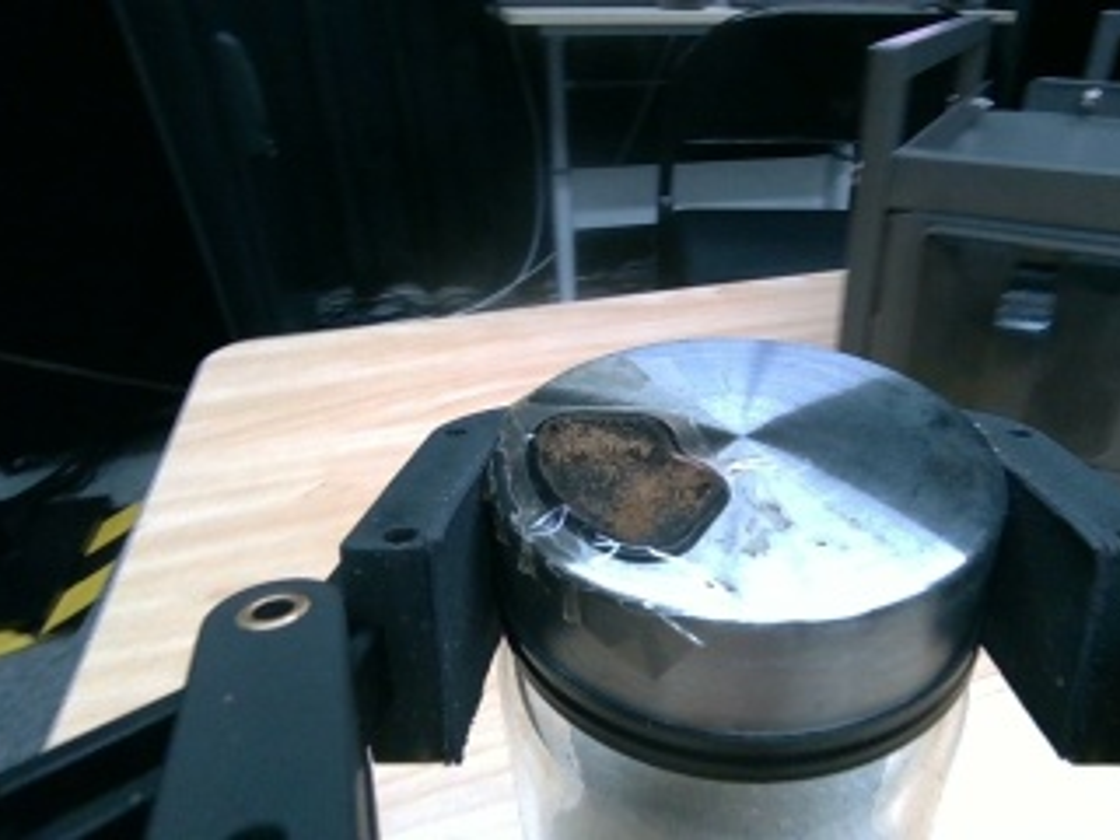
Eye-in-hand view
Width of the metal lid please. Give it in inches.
Something like 1.8 in.
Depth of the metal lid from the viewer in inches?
Approximately 2.9 in.
